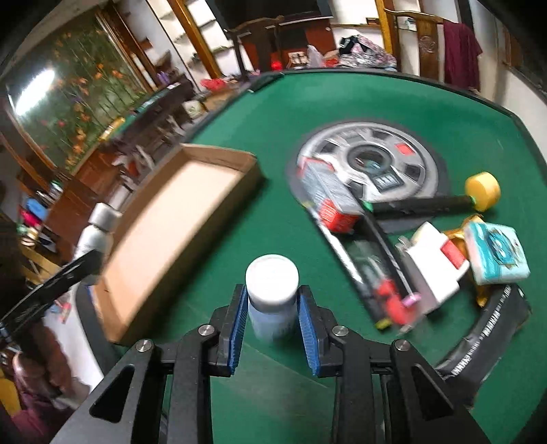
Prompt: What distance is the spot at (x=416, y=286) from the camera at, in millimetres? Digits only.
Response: 120

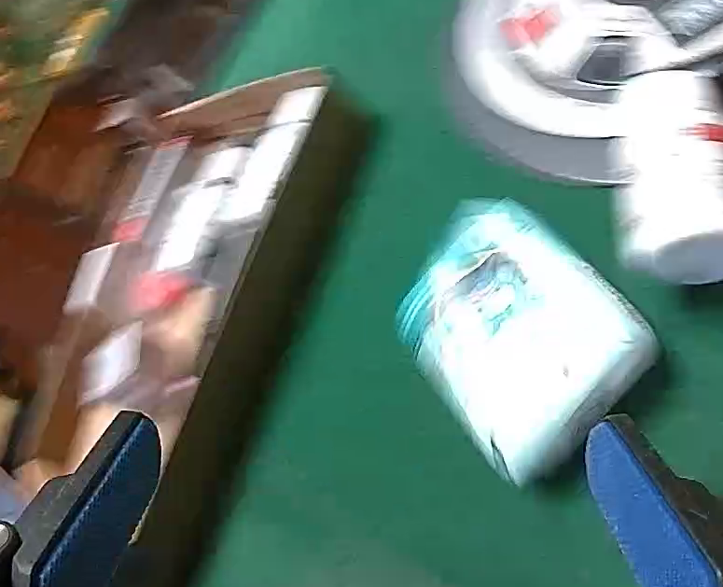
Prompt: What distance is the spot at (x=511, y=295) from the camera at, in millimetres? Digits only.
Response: 171

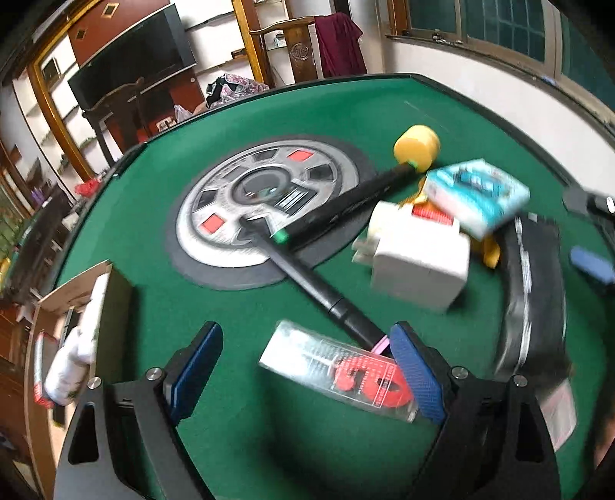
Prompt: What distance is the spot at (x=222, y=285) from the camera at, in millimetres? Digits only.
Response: 163

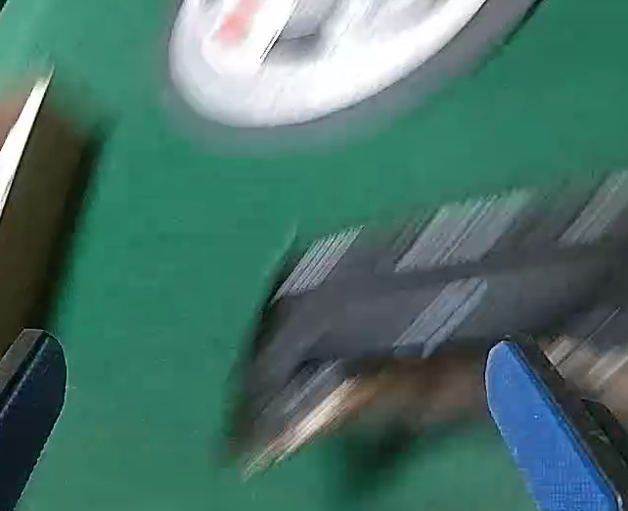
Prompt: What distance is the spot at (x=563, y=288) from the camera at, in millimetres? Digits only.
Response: 125

